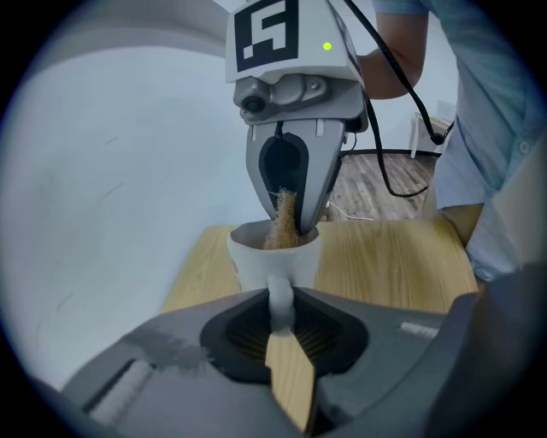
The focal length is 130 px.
estimated 3D distance, the surface at (341, 211) to the surface at (302, 189): 118 cm.
measured depth of the surface at (341, 211): 112 cm.
measured depth of the surface at (357, 148): 171 cm.
depth to the surface at (361, 178): 134 cm.
